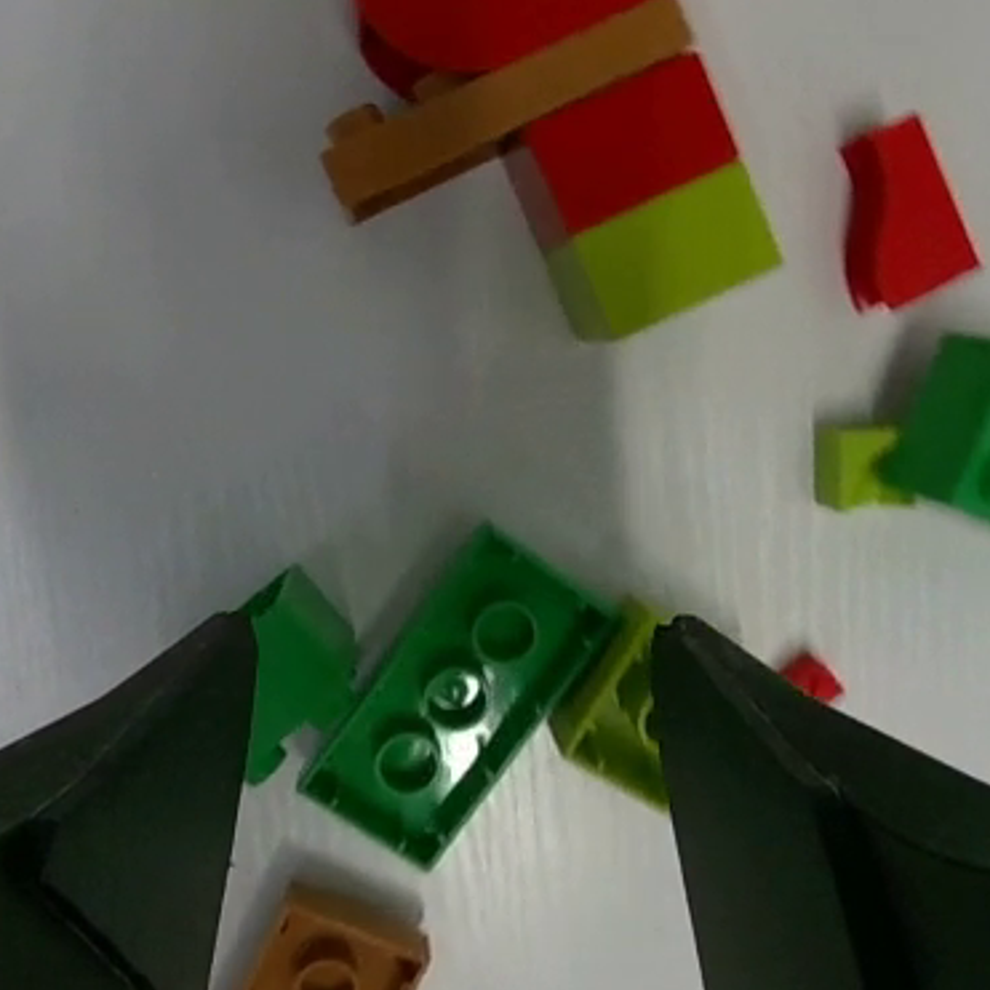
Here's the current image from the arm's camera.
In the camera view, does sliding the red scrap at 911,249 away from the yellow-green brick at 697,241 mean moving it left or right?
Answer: right
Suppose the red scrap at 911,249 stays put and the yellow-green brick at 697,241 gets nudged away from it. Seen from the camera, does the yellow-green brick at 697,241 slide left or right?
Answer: left
